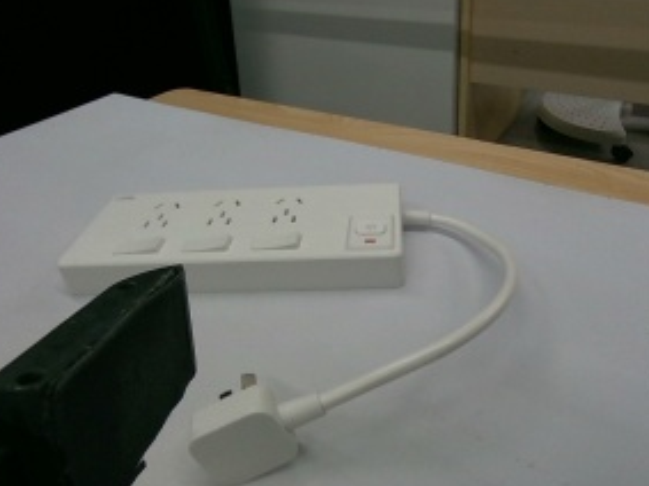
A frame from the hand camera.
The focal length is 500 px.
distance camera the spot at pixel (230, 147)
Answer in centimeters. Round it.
50 centimeters.

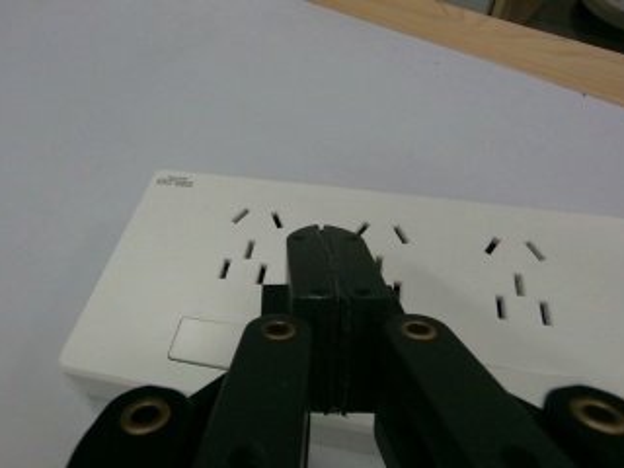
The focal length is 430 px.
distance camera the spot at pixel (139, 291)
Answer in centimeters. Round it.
14 centimeters.

